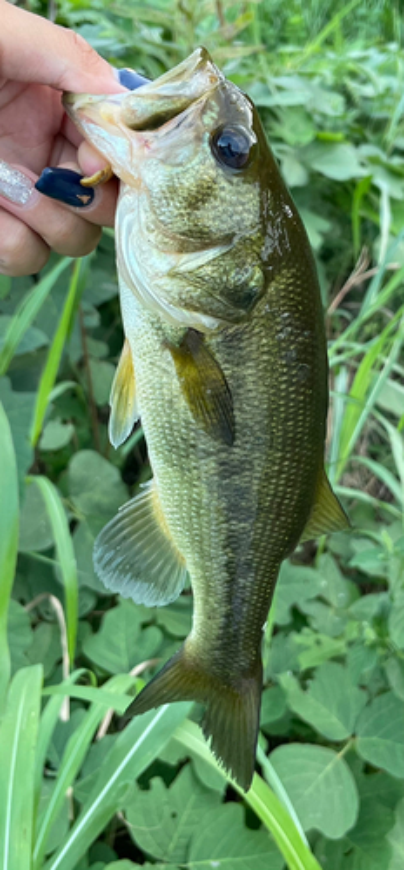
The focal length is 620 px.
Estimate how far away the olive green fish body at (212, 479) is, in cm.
20.7
